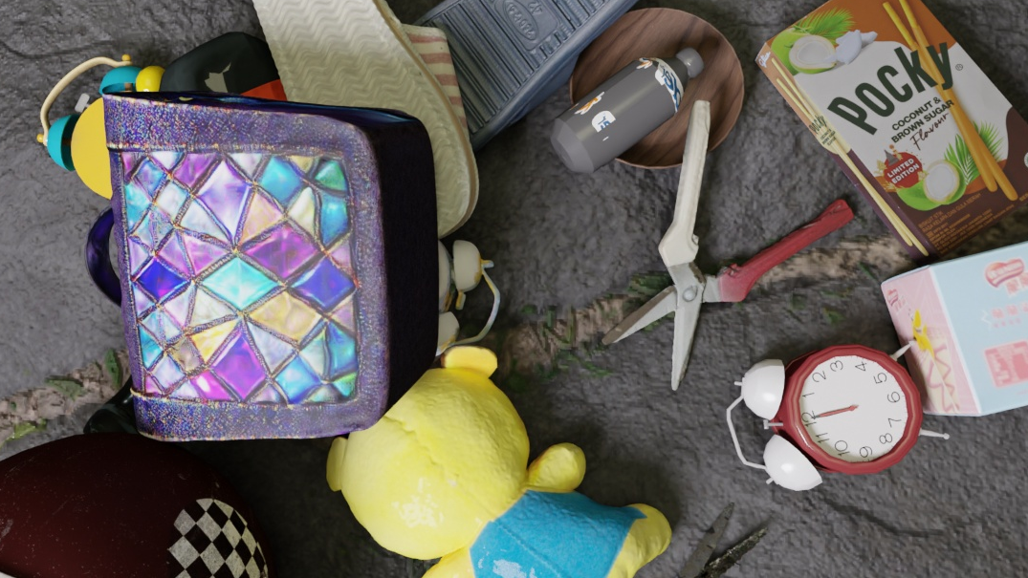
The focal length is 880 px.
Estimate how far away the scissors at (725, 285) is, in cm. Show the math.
Edges: (705, 101), (672, 388)
Real span across the view ≈ 19.8 cm
Apparent span = √((705 - 672)² + (388 - 101)²) = 289 px
Depth = focal length × real span / apparent span = 880 × 19.8 / 289 = 60.3 cm
